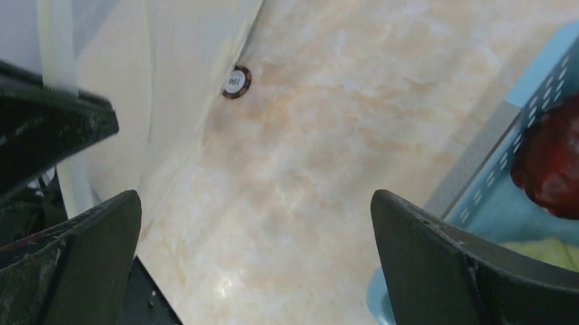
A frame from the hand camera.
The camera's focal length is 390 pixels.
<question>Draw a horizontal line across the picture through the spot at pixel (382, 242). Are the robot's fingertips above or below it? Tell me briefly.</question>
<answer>The robot's fingertips appear above the spot at pixel (382, 242) in the picture.</answer>
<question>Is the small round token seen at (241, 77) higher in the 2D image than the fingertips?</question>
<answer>Yes.</answer>
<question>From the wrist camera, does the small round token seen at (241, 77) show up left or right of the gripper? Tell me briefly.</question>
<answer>Left!</answer>
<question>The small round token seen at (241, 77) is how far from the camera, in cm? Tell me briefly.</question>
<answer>Roughly 42.5 cm from the viewpoint.</answer>
